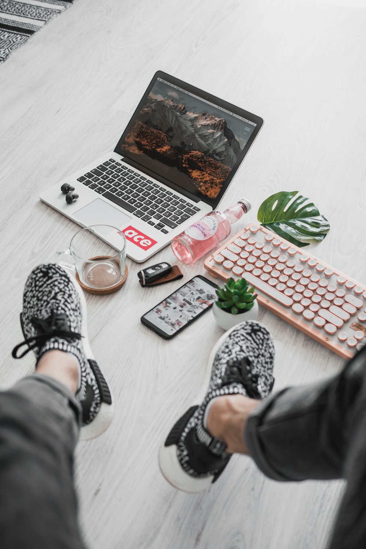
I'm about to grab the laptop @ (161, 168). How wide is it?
~25.5 cm.
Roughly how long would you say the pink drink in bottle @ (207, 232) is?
~19.0 cm.
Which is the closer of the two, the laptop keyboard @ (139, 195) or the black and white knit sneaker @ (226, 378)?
The black and white knit sneaker.
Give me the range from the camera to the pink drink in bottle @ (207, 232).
~146.7 cm.
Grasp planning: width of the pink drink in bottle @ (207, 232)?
~6.6 cm.
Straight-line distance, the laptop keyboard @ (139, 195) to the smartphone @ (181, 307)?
~31.6 cm.
